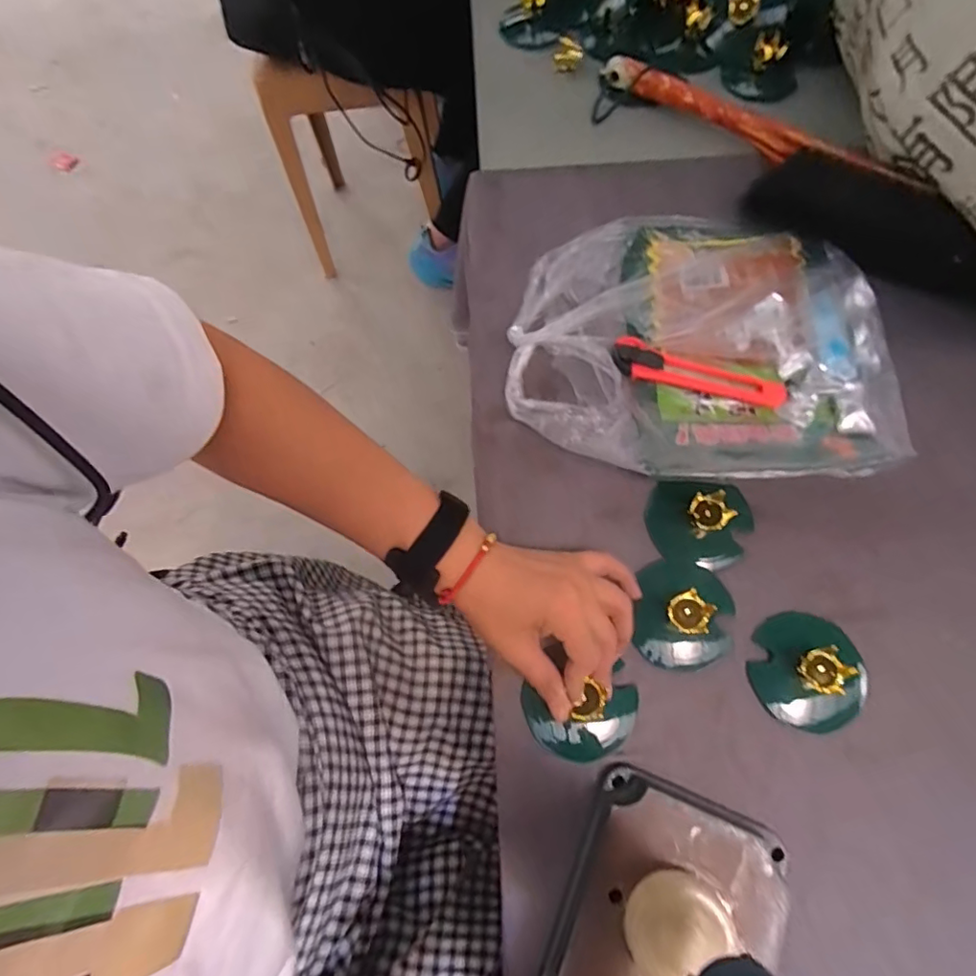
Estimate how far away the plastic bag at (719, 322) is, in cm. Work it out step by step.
Edge pixels: (504, 387), (900, 387)
True span ≈ 31.6 cm
Span in the image = 900 − 504 = 396 px
Focal length ≈ 560 px
Distance = focal length × true span ÷ span in the image = 560 × 31.6 ÷ 396 = 44.7 cm
